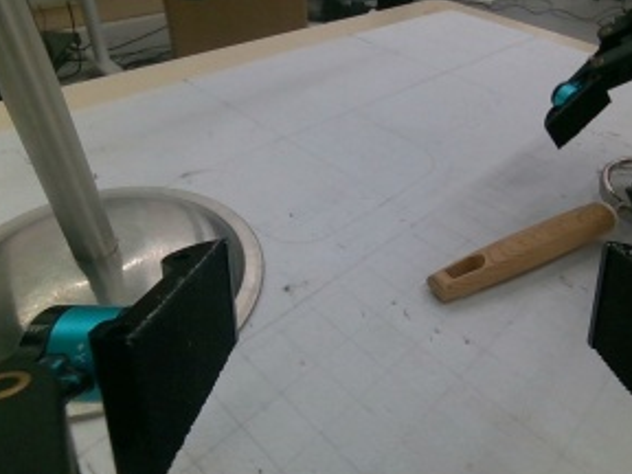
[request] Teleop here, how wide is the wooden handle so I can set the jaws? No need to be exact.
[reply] 2 centimeters, roughly.
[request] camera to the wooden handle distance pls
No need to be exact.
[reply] Somewhere near 25 centimeters.
